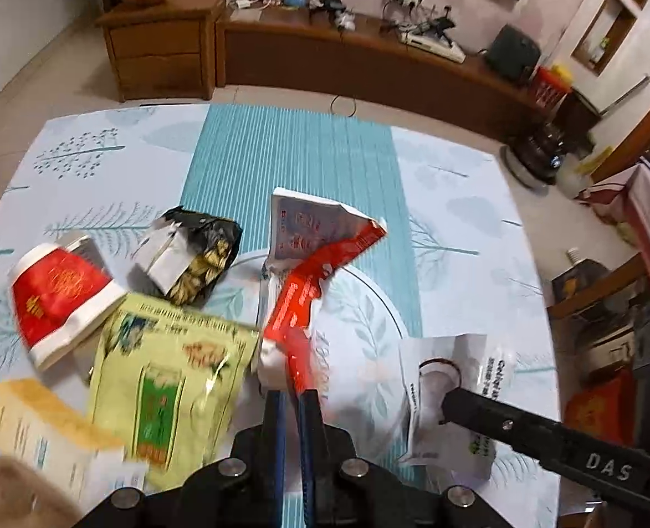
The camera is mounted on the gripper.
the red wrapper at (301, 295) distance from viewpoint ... 25.8 centimetres
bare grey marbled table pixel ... Not in frame
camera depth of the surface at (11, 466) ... 11.9 centimetres
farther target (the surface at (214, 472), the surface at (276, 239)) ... The surface at (276, 239)
